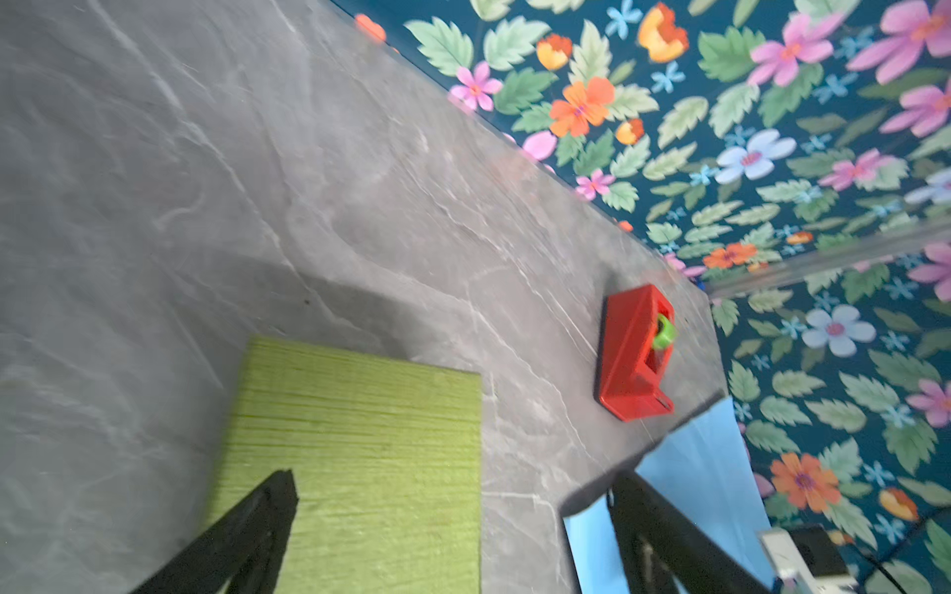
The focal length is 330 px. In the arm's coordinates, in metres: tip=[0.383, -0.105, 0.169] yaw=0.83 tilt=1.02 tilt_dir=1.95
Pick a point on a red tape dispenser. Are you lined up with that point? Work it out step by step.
Red tape dispenser: pixel (639, 337)
Spot straight below the gripper: (355, 478)
Gap right in the picture ~ 0.345 m
Gap up in the picture ~ 0.128 m
Picture right, in the arm's axes = (cos(yaw), sin(yaw)) = (cos(0.83), sin(0.83)) = (0.675, 0.738)
Picture up, in the arm's axes = (-sin(yaw), cos(yaw)) = (-0.738, 0.675)
Move = gap right * picture right + gap up * picture up = 0.345 * (0.675, 0.738) + 0.128 * (-0.738, 0.675) = (0.138, 0.341) m
Target = tip + move = (0.383, -0.105) + (0.138, 0.341) = (0.521, 0.236) m
Distance to move = sqrt(0.138**2 + 0.341**2) = 0.368 m
Lined up (within 0.02 m)? 0.368 >= 0.02, so no
